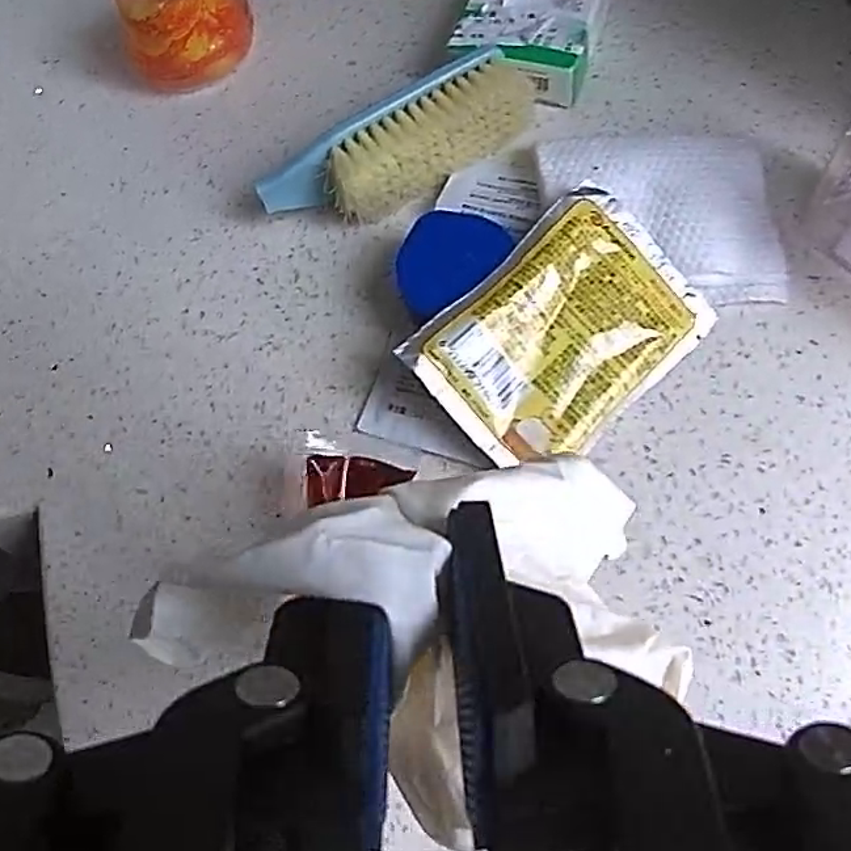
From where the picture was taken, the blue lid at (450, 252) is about 11.0 inches away.
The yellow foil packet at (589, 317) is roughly 2.5 inches across.
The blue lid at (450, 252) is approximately 1.7 inches in width.
